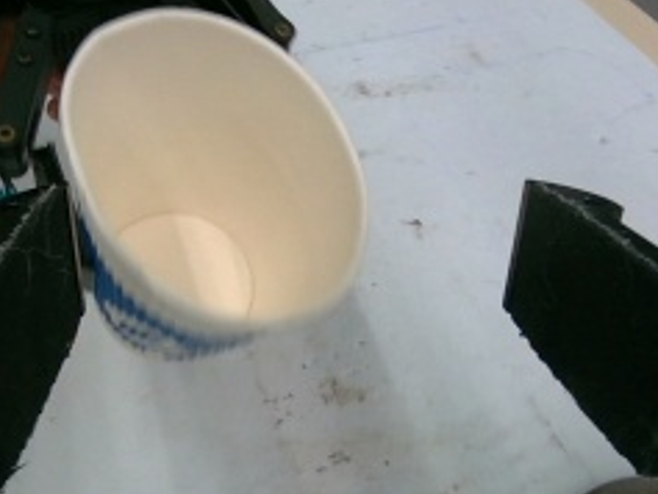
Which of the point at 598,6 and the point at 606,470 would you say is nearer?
the point at 606,470

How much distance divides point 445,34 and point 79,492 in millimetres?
404

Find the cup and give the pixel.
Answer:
(215, 181)

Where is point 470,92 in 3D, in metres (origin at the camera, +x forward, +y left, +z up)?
(0.437, -0.096, 0.107)

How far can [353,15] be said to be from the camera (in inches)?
18.82

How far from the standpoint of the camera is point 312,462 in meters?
0.264

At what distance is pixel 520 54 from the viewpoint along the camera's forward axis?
1.547ft

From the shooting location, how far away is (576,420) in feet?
0.970

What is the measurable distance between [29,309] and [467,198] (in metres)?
0.319

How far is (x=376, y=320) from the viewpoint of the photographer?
31.3 cm

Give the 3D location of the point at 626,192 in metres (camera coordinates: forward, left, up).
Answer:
(0.394, -0.178, 0.033)

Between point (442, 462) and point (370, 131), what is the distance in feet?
0.696

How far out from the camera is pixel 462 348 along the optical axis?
0.310 metres

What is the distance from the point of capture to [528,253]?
0.365 ft

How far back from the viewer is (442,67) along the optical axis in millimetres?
450

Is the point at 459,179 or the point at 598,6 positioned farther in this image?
the point at 598,6

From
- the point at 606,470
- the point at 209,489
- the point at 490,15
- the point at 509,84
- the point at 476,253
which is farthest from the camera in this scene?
the point at 490,15

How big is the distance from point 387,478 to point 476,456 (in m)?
0.042
